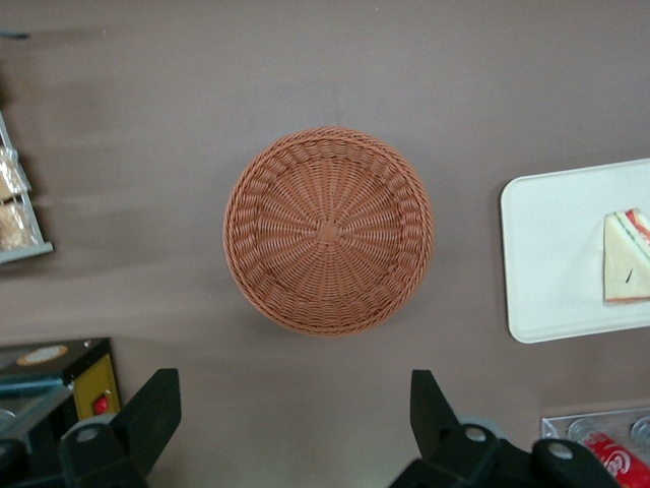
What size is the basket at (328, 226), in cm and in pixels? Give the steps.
Actual size ≈ 29.3 cm
Edges: (254, 306), (402, 157)
Apparent size = √((402 − 254)² + (306 − 157)²) = 210 px
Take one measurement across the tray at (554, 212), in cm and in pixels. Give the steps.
Actual size ≈ 26.6 cm
Edges: (574, 169), (585, 334)
Apparent size = √((585 − 574)² + (334 − 169)²) = 165 px
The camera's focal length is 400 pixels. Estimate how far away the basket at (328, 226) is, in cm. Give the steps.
Distance = focal length × actual size / apparent size = 400 × 29.3 / 210 = 55.8 cm
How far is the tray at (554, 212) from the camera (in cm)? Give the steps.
Distance = focal length × actual size / apparent size = 400 × 26.6 / 165 = 64.5 cm
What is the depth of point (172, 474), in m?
0.669
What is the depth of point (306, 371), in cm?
64.2
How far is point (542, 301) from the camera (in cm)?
62.9
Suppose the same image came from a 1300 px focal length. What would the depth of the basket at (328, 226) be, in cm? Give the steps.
Distance = focal length × actual size / apparent size = 1300 × 29.3 / 210 = 181.4 cm
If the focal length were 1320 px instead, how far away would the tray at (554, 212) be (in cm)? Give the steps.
Distance = focal length × actual size / apparent size = 1320 × 26.6 / 165 = 212.8 cm
